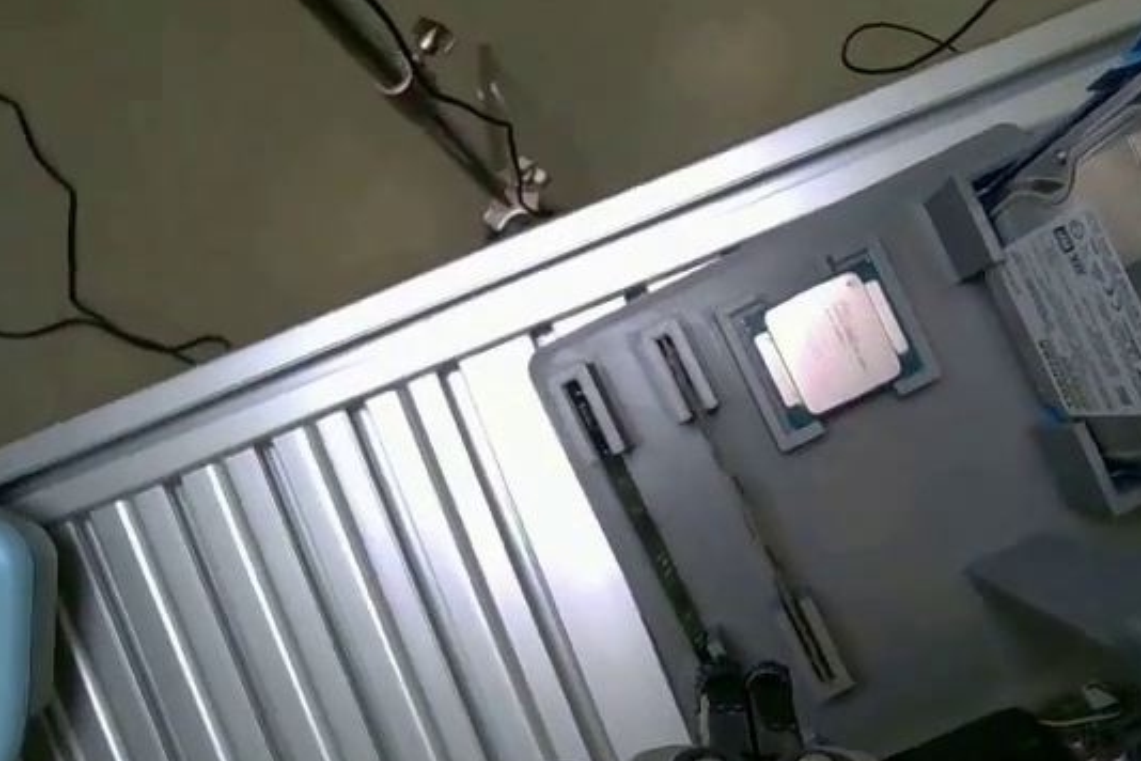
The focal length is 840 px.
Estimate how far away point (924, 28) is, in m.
1.13
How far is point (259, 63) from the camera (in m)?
1.16
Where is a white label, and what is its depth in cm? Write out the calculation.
Location: (1071, 291)
Opposite edges: (1042, 227), (1130, 415)
Size in the image = √((1130 - 1042)² + (415 - 227)²) = 208 px
Physical size ≈ 6.1 cm
Depth = focal length · physical size / size in the image = 840 · 6.1 / 208 = 24.6 cm
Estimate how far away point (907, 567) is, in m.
0.31
